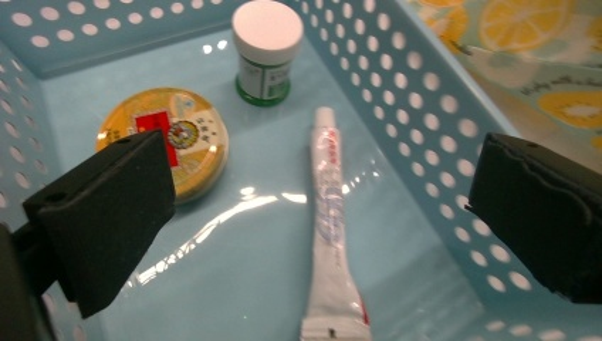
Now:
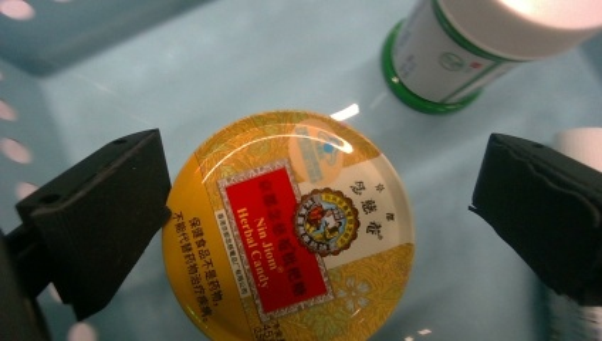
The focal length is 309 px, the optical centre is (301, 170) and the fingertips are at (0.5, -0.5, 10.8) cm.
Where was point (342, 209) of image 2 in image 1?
[191, 129]
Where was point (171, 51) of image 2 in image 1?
[122, 72]
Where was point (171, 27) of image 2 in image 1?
[125, 61]
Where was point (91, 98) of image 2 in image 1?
[70, 92]
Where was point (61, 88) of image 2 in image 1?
[52, 86]
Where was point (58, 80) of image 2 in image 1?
[51, 82]
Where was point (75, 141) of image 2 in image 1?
[56, 111]
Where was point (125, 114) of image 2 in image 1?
[89, 99]
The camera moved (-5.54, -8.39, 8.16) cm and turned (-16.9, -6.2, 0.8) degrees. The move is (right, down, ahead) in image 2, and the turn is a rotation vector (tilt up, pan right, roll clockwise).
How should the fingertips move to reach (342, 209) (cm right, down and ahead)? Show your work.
Same point in image 1: (191, 129)
Lens distortion: small
Without the rotation = (191, 129) rotated by (16.9, 6.2, -0.8) degrees = (219, 34)
Shift in y = 34 - 209 = -175 px
Pixels from centre = 34 - 170 = -136 px
Depth = (focal length × move down - pixels from centre × move ahead) / shift = (309 × (-8.39) - (-136) × 8.16) / (-175) = (-2592.51 - (-1109.76)) / (-175) = -1482.75 / (-175) = 8.5 cm
Right of the camera = (x - centre x) × depth / focal length = (342 - 301) × 8.5 / 309 = 1.1 cm
Down from the camera = (y - centre y) × depth / focal length = (209 - 170) × 8.5 / 309 = 1.1 cm
From the fingertips = (right, down, depth) - fingertips = (1.1, 1.1, 8.5) - (0.5, -0.5, 10.8) = (0.6, 1.6, -2.3) cm
Would the fingertips close on that exact spot? maybe
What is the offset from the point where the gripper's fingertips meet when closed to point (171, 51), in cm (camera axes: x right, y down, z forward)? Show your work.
Same point in image 1: (122, 72)
Lens distortion: small
Without the rotation = (122, 72) rotated by (16.9, 6.2, -0.8) degrees = (140, -30)
Shift in y = -30 - 51 = -81 px
Pixels from centre = -30 - 170 = -200 px
Depth = (focal length × move down - pixels from centre × move ahead) / shift = (309 × (-8.39) - (-200) × 8.16) / (-81) = (-2592.51 - (-1632)) / (-81) = -960.51 / (-81) = 11.9 cm
Right of the camera = (x - centre x) × depth / focal length = (171 - 301) × 11.9 / 309 = -5.0 cm
Down from the camera = (y - centre y) × depth / focal length = (51 - 170) × 11.9 / 309 = -4.6 cm
From the fingertips = (right, down, depth) - fingertips = (-5.0, -4.6, 11.9) - (0.5, -0.5, 10.8) = (-5.5, -4.1, 1.1) cm
Would the fingertips close on that exact spot? no
